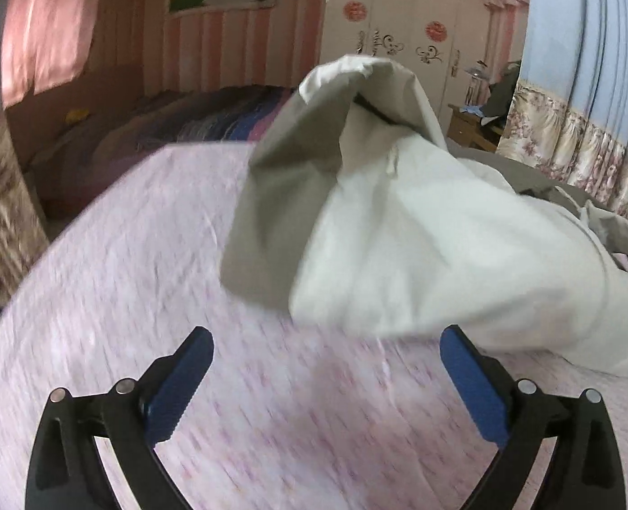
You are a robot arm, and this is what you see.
[INFO] the spot at (134, 207) depth from viewpoint (centimeters): 30.1
[INFO] the spot at (244, 60) distance from viewpoint (centimeters): 248.0
[INFO] camera-nearest of the spot at (226, 219) and the spot at (364, 362): spot at (364, 362)
[INFO] range to the spot at (195, 77) (centimeters): 255.4
[INFO] the spot at (370, 452) depth from viewpoint (centimeters): 12.6
[INFO] the spot at (178, 69) ↔ the spot at (226, 219) distance (centimeters): 341.3
